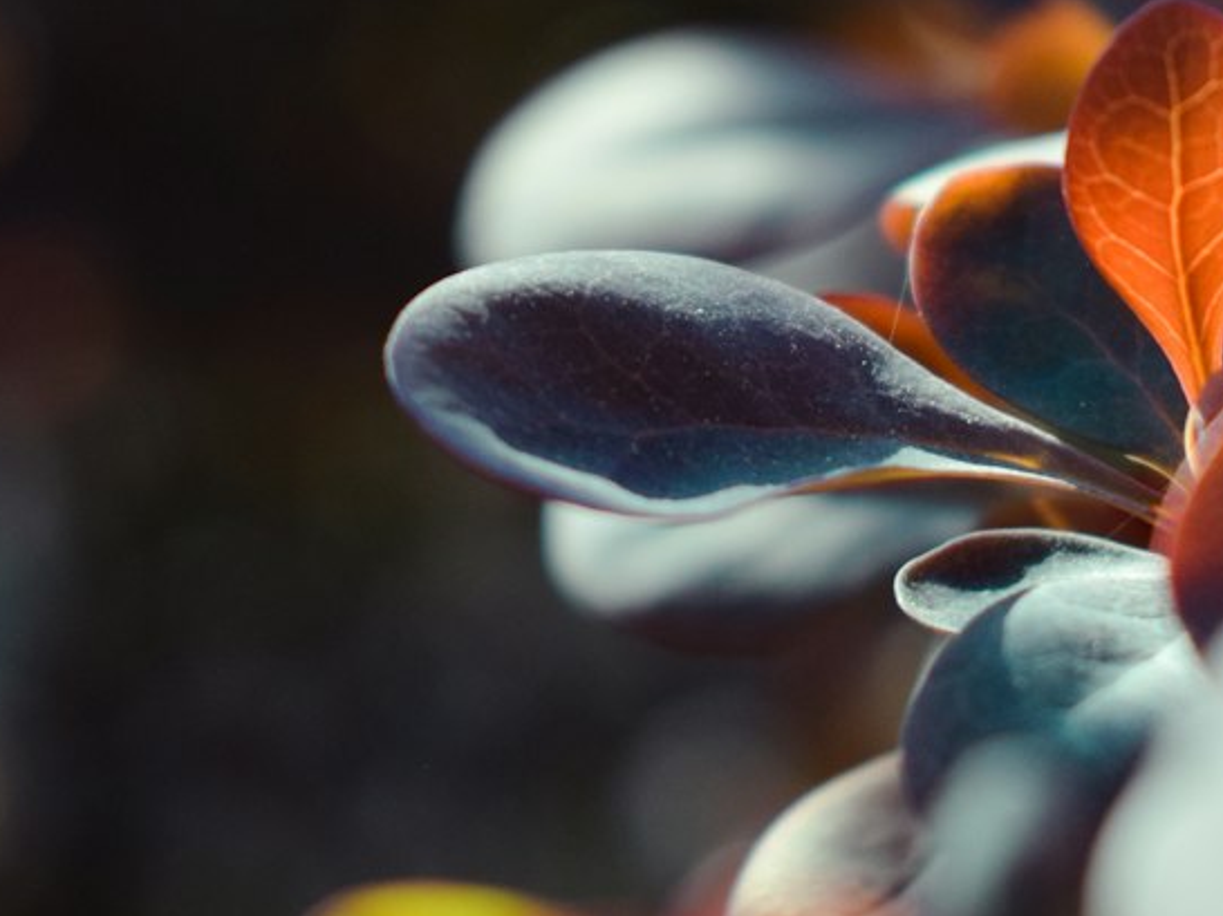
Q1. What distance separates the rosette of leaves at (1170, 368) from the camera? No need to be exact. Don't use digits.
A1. Fourteen centimetres

